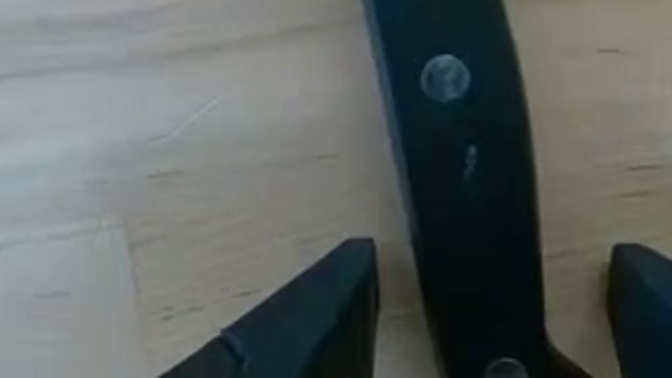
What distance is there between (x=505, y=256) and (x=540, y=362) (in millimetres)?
14

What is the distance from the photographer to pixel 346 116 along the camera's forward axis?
9.9 cm

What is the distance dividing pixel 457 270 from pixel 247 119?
0.109ft

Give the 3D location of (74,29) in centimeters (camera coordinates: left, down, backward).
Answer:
(3.3, -2.0, -10.0)

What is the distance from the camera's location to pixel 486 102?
0.087 m

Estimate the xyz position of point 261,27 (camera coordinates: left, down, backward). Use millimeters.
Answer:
(9, -21, -98)

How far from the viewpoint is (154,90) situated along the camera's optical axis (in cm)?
10.0

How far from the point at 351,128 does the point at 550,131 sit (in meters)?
0.026

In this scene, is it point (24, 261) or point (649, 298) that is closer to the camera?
point (649, 298)

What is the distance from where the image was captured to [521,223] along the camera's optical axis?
89mm

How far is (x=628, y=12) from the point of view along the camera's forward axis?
0.093 meters

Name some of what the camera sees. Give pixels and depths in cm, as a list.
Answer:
- black knife handle [448,124]: 8.7 cm

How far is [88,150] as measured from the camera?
0.103 m

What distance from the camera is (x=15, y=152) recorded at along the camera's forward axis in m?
0.104

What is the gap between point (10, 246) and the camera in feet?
0.348

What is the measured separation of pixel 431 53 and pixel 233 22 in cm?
2.7
